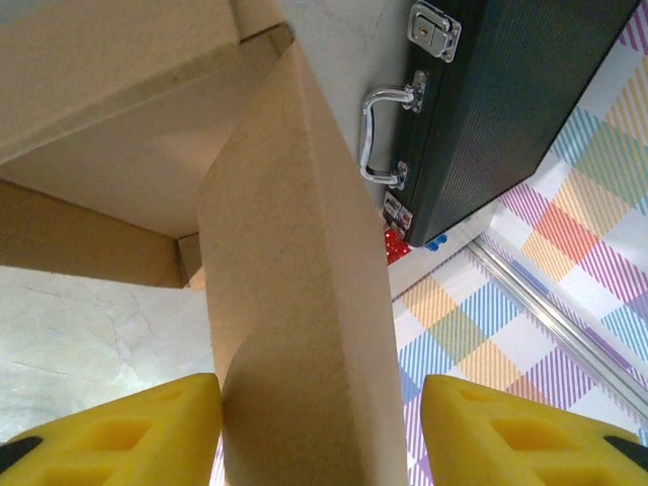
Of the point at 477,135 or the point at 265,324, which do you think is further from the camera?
the point at 477,135

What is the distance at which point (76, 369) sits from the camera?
13.77 inches

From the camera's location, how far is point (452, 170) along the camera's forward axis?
34.2 centimetres

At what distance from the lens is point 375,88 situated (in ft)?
0.999

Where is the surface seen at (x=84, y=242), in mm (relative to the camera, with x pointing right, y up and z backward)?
(-121, 1, -204)

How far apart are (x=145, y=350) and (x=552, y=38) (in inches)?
17.28

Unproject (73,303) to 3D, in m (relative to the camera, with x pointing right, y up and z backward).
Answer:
(-0.181, -0.044, -0.291)

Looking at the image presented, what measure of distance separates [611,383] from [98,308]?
0.838 m

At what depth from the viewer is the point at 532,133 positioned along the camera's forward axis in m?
0.389

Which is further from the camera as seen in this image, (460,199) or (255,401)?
(460,199)

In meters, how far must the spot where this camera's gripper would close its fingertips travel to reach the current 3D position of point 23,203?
0.159

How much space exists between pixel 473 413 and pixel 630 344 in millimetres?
780

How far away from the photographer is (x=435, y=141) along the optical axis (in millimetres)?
315

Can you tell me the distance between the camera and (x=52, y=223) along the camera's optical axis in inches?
7.29

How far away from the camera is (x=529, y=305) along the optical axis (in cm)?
79.8

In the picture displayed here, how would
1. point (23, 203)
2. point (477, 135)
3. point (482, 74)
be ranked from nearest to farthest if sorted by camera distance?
point (23, 203) < point (482, 74) < point (477, 135)

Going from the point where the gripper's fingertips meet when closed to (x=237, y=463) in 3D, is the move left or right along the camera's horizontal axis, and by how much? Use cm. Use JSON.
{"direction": "left", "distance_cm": 2.0}

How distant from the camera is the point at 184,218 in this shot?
251 mm

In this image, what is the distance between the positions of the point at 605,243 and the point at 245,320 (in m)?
0.647

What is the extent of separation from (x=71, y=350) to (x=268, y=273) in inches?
12.69

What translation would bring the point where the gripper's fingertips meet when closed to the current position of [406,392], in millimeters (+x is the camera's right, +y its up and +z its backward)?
(172, -256, -685)

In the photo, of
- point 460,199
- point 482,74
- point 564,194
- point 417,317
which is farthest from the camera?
point 417,317

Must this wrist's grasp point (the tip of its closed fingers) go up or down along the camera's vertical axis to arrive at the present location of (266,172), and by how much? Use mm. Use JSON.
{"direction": "up", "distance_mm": 51}

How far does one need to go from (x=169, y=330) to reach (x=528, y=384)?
26.70 inches

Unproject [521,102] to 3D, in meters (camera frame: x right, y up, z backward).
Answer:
(0.168, 0.117, -0.325)

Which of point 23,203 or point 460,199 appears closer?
point 23,203

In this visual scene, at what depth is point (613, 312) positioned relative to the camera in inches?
25.42
